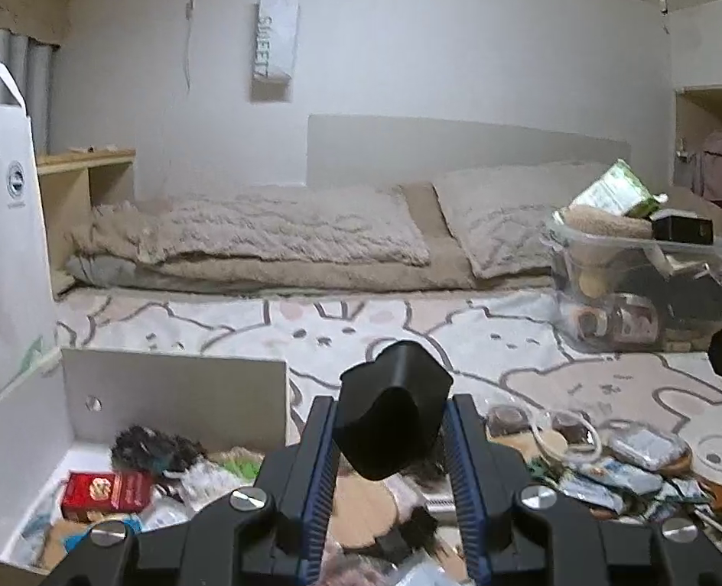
<question>Tell me the distance between the camera and the spot at pixel [406, 11].</question>
<answer>It's 50.4 inches away.</answer>
<question>Find the depth of the spot at pixel [183, 430].</question>
<answer>The camera is 18.7 inches from the spot at pixel [183, 430].</answer>
<question>what is distance between the spot at pixel [406, 11] and the spot at pixel [287, 49]</question>
<answer>About 16.0 inches.</answer>
<question>what depth is the spot at pixel [27, 413] at</question>
<answer>Approximately 13.9 inches.</answer>
<question>Is the spot at pixel [596, 436] or is the spot at pixel [287, 49] the farther one from the camera?</question>
<answer>The spot at pixel [287, 49] is further.</answer>
<question>Which one is less deep in the scene, the spot at pixel [268, 427] or the spot at pixel [551, 50]?</question>
<answer>The spot at pixel [268, 427] is closer to the camera.</answer>
<question>How far is the spot at pixel [27, 413] located from the spot at pixel [596, 436]?</question>
<answer>I get 22.7 inches.</answer>
